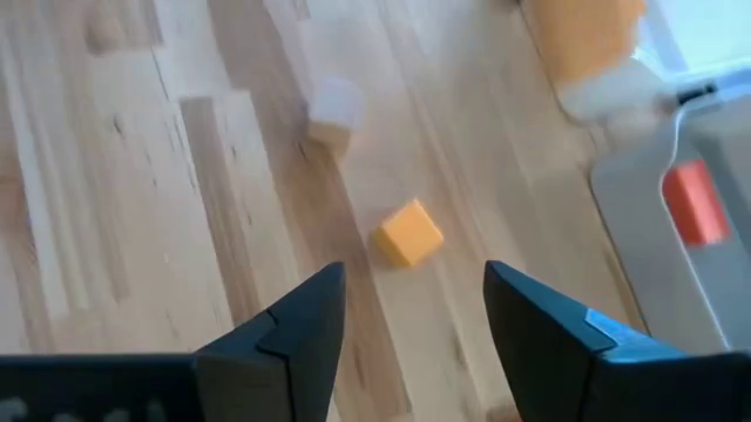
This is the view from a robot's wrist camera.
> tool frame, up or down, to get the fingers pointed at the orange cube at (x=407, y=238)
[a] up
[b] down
b
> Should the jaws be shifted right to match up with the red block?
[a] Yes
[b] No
a
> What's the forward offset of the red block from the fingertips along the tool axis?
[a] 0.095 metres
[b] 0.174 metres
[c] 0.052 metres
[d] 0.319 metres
b
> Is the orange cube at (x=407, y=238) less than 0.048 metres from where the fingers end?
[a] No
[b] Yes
a
